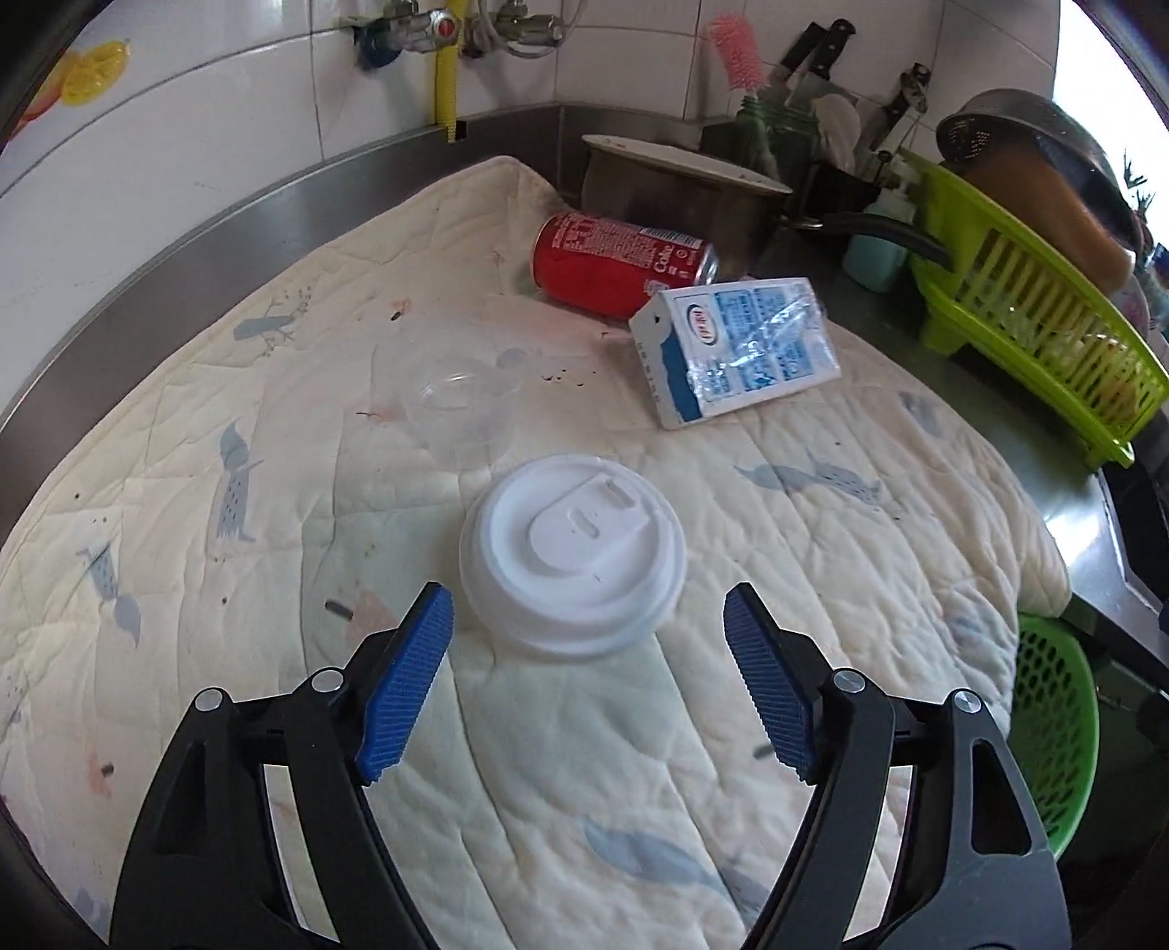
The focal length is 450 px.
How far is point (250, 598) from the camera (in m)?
0.154
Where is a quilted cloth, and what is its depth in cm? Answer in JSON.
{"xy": [218, 409], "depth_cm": 20.4}
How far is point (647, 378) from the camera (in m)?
0.232
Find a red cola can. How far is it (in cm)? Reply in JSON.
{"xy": [622, 256], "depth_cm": 24.0}
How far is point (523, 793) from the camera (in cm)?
12.6
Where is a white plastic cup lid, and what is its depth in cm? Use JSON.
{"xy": [575, 556], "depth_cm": 16.5}
